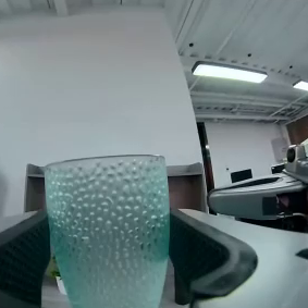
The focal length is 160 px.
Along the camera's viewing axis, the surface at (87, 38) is 1012 mm out.
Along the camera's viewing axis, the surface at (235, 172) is 3802 mm out.
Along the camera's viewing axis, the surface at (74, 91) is 902 mm out.
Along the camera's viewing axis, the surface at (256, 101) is 3412 mm out.
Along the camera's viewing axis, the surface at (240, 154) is 4208 mm out.
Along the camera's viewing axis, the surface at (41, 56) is 882 mm out.
